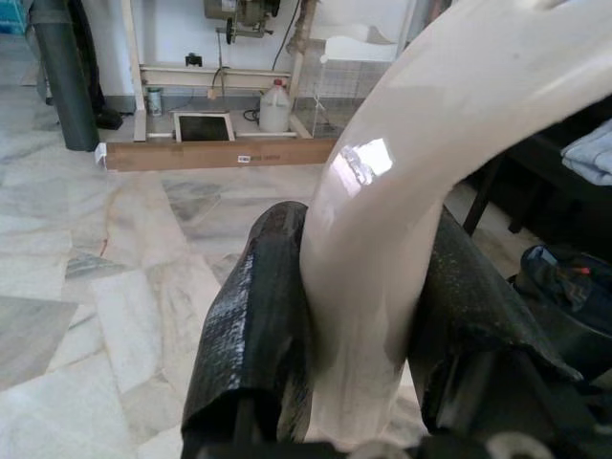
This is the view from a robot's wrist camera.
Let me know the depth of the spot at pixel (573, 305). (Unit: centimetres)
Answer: 85.2
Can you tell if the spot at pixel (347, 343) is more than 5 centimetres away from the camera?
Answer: yes
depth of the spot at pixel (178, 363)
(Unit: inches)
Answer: 35.2
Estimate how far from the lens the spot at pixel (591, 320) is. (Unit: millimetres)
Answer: 829
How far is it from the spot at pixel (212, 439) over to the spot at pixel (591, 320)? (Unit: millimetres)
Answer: 993
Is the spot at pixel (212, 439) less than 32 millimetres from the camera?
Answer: no
